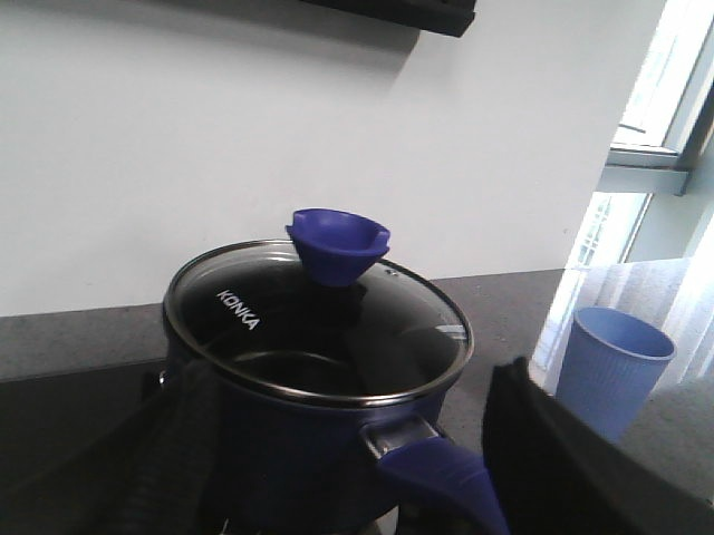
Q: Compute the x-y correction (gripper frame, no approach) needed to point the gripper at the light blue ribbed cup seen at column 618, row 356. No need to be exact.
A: right 21 centimetres, down 16 centimetres
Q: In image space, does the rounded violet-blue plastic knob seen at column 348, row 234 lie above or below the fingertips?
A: above
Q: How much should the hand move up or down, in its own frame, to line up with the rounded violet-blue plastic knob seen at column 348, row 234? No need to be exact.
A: down 3 centimetres
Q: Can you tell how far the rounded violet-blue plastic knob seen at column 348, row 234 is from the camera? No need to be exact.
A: ~31 centimetres
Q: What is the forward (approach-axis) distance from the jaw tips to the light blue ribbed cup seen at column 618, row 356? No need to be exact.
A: ~27 centimetres
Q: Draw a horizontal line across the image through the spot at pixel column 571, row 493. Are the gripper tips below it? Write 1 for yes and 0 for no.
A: 0
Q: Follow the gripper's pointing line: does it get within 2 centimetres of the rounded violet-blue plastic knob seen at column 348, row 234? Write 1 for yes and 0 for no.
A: 0
